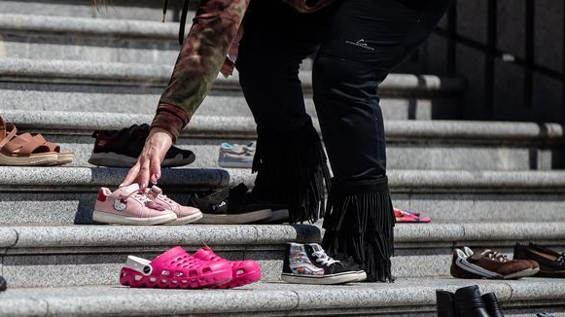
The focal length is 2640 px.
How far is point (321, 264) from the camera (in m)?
10.000
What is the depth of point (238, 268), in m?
9.469
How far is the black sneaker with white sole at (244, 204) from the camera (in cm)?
1044.5
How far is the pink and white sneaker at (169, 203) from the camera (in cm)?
994.5
